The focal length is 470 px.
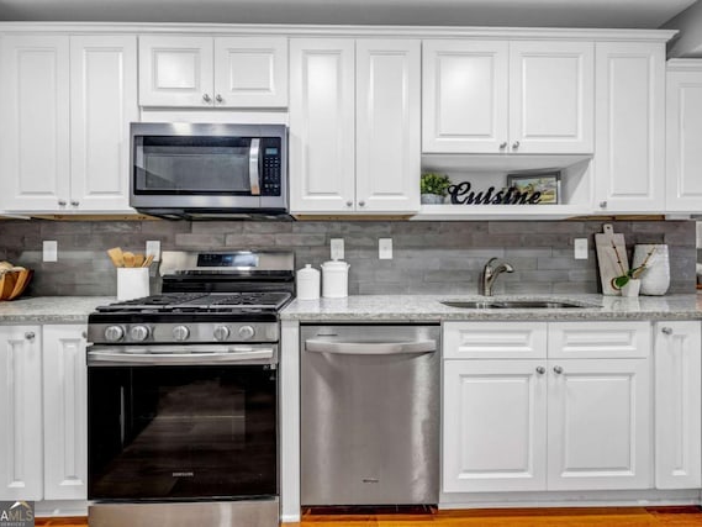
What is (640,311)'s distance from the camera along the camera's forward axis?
2.07 meters

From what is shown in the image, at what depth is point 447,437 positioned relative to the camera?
6.73 ft

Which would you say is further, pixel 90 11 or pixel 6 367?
pixel 90 11

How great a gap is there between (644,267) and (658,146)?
2.18 feet

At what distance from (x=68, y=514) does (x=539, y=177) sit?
9.52ft

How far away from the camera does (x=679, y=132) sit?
2.43 metres

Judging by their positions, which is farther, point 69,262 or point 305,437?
point 69,262

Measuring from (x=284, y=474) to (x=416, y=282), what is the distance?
1.26 meters

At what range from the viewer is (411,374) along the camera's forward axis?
79.7 inches

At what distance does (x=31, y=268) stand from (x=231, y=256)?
1.14 meters

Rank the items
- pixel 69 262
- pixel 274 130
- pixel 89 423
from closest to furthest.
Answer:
pixel 89 423 < pixel 274 130 < pixel 69 262

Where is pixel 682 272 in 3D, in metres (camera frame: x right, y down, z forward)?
(1.99, 0.05, 2.80)

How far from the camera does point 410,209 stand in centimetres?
236

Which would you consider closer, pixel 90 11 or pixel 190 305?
pixel 190 305

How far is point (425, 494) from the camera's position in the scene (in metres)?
2.05

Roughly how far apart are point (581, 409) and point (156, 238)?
2.35 m

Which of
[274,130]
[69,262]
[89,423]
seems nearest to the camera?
[89,423]

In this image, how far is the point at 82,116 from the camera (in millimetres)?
2319

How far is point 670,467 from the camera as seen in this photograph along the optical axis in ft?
6.84

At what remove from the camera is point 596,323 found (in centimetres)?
207

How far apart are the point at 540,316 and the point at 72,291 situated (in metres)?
2.51

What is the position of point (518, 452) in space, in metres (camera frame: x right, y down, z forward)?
(0.74, 0.83, 2.06)

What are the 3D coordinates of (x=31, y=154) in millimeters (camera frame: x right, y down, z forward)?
(-1585, -539, 2316)
